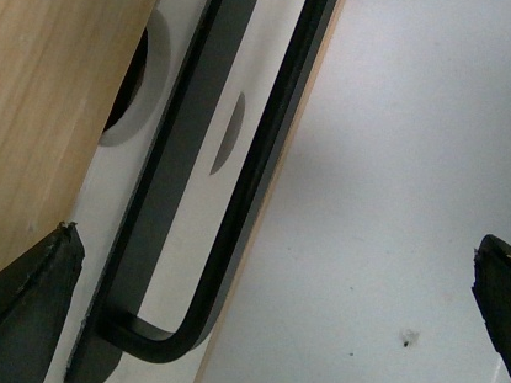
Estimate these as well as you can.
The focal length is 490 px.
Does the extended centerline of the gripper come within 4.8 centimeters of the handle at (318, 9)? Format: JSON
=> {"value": true}
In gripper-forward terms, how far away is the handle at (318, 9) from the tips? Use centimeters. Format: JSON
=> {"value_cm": 7.7}
